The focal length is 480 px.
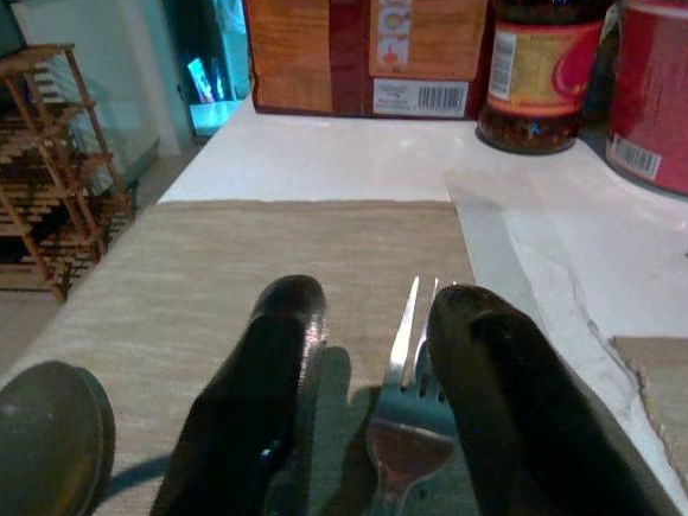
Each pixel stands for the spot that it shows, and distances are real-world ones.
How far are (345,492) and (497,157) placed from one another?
22.6 cm

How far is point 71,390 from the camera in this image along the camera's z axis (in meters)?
0.149

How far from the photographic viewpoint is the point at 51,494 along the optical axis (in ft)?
0.410

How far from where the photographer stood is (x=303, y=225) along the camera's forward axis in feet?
0.764

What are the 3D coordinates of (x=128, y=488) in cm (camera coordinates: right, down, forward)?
(-5.9, 6.3, 12.9)

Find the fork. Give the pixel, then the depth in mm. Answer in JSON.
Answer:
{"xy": [401, 422], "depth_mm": 141}

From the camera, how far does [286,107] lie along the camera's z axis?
35.6 centimetres

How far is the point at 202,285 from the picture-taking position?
199 mm

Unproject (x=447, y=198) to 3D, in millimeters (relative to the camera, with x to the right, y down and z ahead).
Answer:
(55, -32, 252)

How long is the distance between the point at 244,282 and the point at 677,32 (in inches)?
8.50

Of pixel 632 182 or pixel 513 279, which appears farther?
pixel 632 182

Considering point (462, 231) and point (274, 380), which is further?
point (462, 231)

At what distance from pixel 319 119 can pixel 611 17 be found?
0.192 meters

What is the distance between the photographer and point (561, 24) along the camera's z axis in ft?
0.803

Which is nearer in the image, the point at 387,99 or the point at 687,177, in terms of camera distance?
the point at 687,177

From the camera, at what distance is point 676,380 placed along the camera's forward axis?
150 millimetres

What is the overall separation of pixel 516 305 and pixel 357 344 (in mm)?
64

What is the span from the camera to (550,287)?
190 mm
